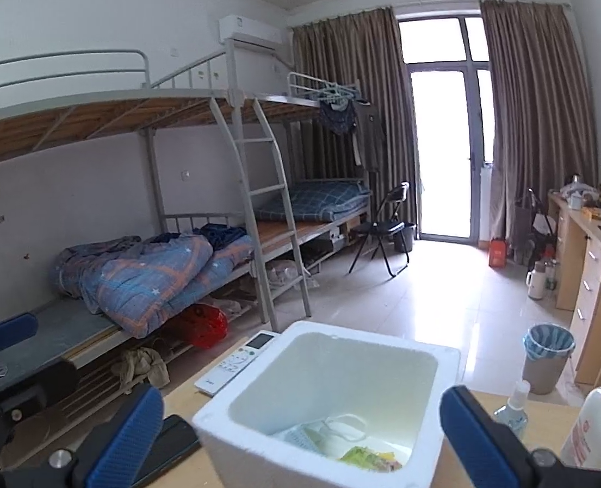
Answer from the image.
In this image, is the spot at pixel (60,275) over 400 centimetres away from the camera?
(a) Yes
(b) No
(b) No
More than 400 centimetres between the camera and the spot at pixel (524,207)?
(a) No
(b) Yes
(a) No
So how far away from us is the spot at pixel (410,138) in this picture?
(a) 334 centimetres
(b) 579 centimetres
(a) 334 centimetres
